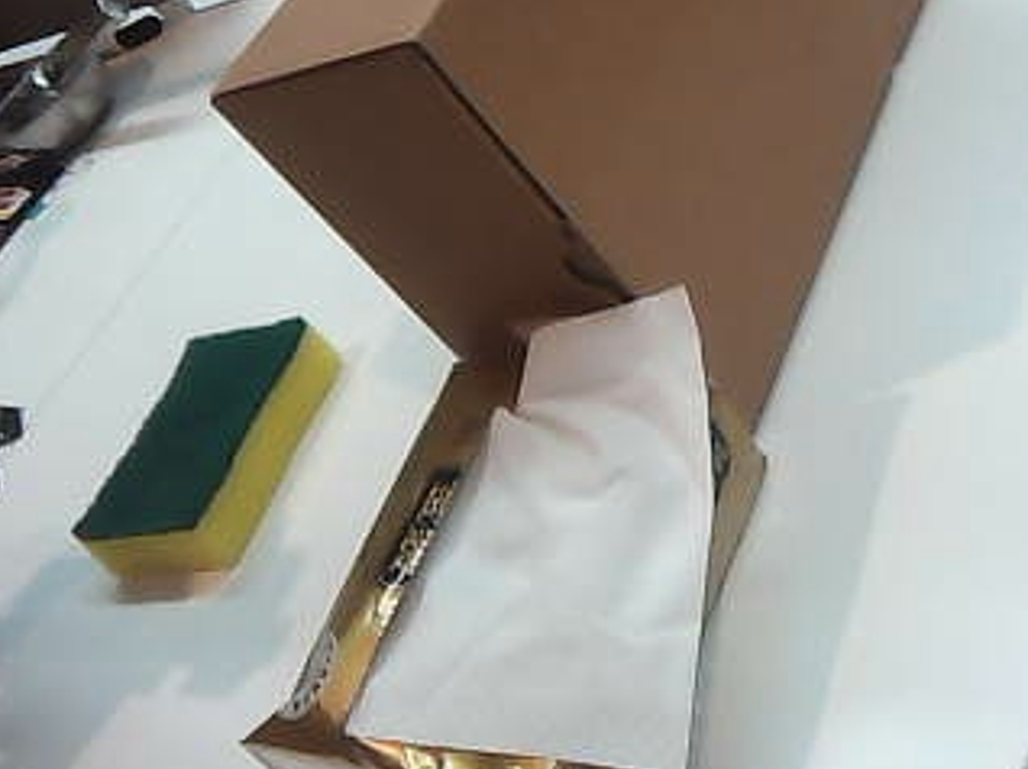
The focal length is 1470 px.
- Length of the sponge near (189, 489) in m? Digits only.
= 0.117
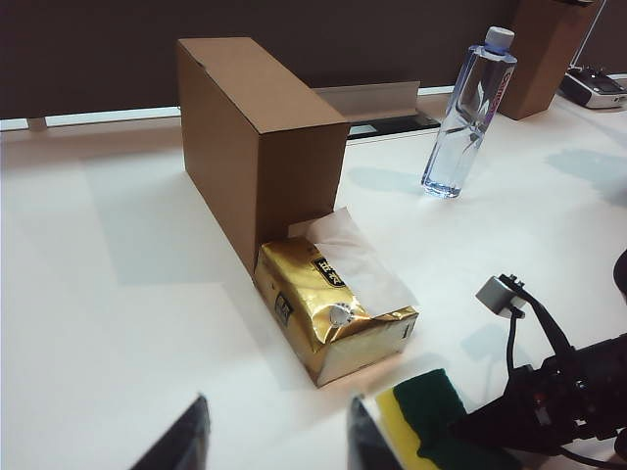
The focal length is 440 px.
- Length of the bottle in m? Digits only.
= 0.234
